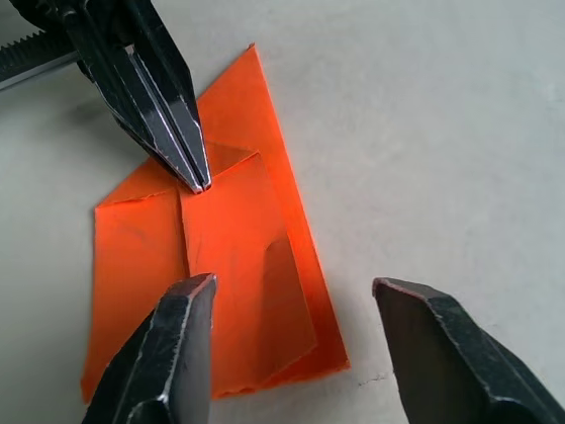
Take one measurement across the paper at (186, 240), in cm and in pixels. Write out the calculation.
True size: about 7.4 cm
Opposite edges: (94, 268), (301, 207)
Size in the image = sqrt((301 - 94)^2 + (268 - 207)^2) = 216 px
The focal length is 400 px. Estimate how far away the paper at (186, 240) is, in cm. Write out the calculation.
Distance = focal length * true size / size in the image = 400 * 7.4 / 216 = 13.7 cm
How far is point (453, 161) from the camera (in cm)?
13.7
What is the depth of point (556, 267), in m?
0.115
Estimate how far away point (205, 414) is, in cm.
7.6
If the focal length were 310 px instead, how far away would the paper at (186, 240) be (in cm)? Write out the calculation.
Distance = focal length * true size / size in the image = 310 * 7.4 / 216 = 10.6 cm
